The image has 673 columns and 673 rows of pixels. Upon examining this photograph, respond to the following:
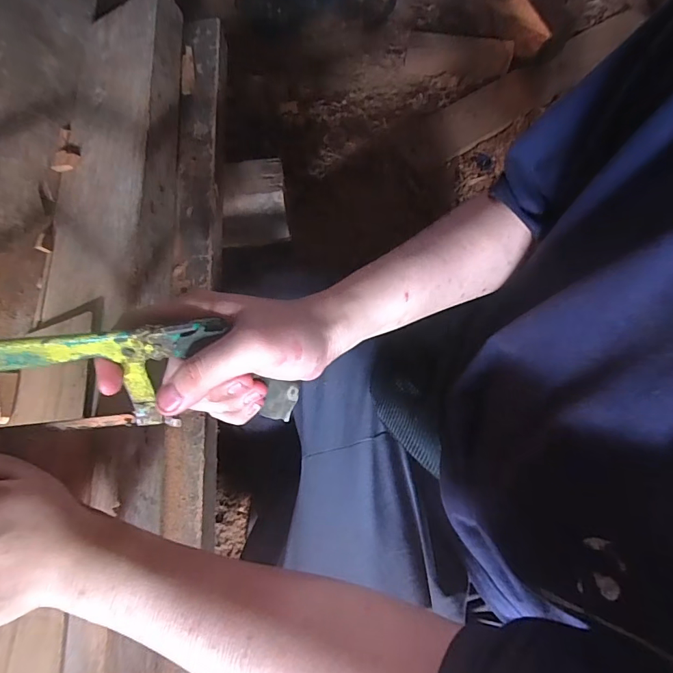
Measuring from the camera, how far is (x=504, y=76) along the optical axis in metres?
0.933

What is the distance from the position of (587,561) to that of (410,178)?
2.440 feet

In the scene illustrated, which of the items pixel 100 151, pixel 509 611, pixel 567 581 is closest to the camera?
pixel 567 581

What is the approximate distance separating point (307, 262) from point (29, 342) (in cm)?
55.6

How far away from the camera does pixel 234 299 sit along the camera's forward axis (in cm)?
26.0

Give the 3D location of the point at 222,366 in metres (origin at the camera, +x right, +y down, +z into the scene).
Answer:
(-0.062, 0.016, 0.231)

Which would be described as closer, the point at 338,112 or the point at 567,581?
the point at 567,581

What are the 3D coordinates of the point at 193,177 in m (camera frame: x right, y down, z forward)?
(-0.182, -0.203, 0.528)

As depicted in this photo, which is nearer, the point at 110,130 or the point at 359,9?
the point at 110,130

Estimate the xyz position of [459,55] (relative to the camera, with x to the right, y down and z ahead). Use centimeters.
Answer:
(27.3, -62.9, 93.6)

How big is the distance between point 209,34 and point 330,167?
0.315 m

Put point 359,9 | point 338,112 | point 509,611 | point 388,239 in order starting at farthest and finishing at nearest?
point 359,9 → point 338,112 → point 388,239 → point 509,611

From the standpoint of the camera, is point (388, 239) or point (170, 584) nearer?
point (170, 584)

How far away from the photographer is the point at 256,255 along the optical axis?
722 mm

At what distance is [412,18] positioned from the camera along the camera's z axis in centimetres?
101.9

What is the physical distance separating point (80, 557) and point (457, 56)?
1105 mm

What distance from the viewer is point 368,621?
268mm

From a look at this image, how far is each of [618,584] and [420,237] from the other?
0.260 m

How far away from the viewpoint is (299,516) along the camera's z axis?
467 mm

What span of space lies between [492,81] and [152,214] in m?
0.848

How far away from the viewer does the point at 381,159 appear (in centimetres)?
87.2

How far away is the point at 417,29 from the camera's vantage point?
969 millimetres

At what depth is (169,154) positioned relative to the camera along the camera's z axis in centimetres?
51.2
